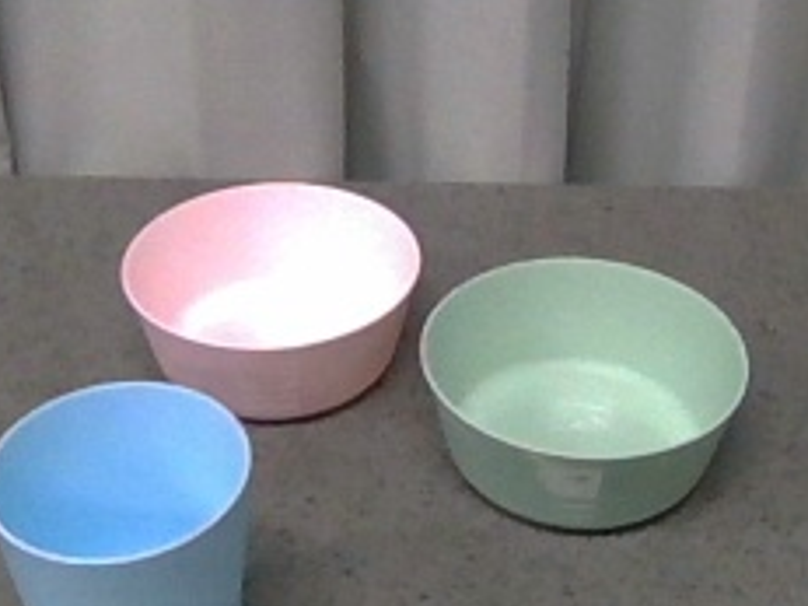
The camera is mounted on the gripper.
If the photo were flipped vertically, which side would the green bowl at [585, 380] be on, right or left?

right

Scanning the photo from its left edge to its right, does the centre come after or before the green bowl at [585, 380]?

before

